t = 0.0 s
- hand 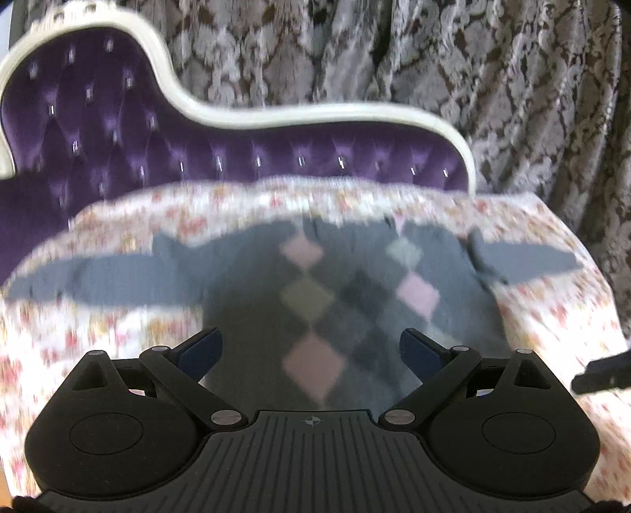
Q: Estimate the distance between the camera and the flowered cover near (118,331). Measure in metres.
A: Approximately 0.275 meters.
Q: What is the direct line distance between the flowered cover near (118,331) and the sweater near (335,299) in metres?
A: Approximately 0.258 meters.
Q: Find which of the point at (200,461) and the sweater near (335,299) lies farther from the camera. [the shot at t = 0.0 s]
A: The sweater near (335,299).
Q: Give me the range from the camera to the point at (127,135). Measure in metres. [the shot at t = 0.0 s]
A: Approximately 0.505 meters.
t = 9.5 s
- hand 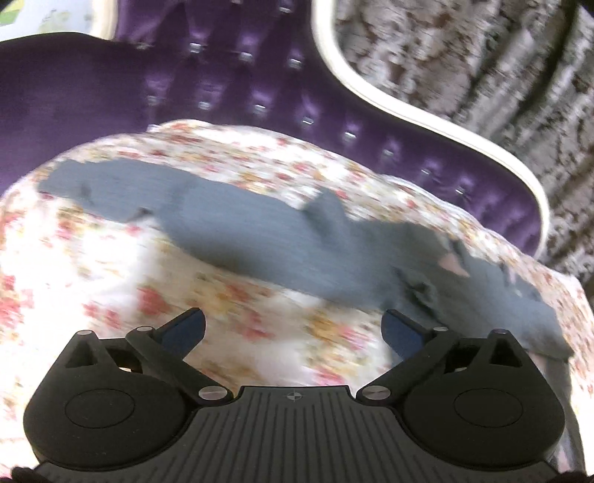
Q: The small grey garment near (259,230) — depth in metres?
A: Approximately 0.246 meters.
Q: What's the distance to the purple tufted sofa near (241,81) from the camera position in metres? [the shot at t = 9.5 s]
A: Approximately 0.443 meters.
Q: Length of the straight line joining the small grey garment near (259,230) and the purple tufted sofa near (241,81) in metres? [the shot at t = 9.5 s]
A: Approximately 0.361 meters.
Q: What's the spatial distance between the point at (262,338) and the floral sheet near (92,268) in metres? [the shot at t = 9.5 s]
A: Approximately 0.135 meters.
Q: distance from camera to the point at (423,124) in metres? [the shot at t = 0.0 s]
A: Approximately 0.612 meters.
